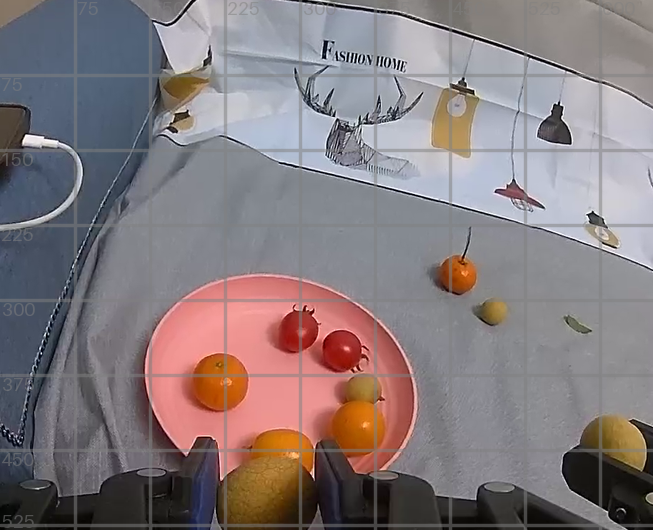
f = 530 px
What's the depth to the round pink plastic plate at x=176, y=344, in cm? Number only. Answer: 38.4
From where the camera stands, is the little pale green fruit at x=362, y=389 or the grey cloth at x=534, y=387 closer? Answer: little pale green fruit
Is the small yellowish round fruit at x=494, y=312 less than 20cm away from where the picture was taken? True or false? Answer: False.
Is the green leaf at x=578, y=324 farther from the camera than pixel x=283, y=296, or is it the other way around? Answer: green leaf at x=578, y=324
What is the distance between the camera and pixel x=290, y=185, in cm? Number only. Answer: 60.6
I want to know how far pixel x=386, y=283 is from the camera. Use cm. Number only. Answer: 52.3
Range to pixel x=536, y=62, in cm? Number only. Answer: 73.6
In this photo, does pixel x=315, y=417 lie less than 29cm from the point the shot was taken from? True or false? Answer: False.
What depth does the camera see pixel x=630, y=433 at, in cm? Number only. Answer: 17.2
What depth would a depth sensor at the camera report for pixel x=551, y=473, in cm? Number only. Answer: 38.8
